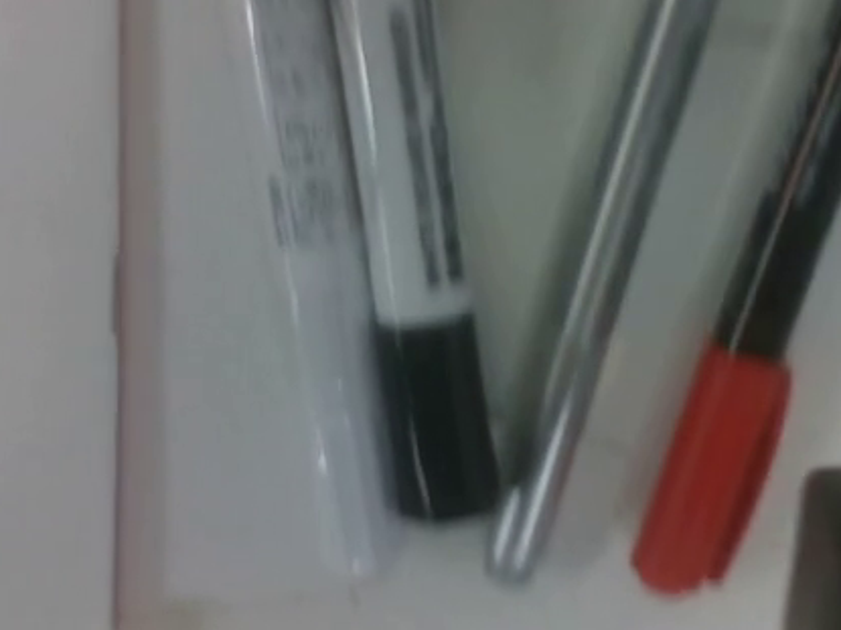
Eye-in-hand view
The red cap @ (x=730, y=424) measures 15 mm across.
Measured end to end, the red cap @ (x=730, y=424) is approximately 41 mm.
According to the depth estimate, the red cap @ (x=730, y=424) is 188 mm from the camera.
